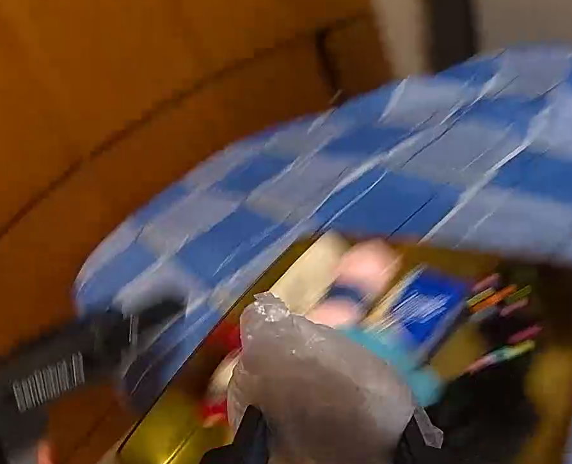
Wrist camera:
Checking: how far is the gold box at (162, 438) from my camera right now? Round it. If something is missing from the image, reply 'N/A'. Around 11 in
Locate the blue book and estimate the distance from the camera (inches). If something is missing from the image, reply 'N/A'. (426, 305), 11 in
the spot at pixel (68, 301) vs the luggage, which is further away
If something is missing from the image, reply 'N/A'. N/A
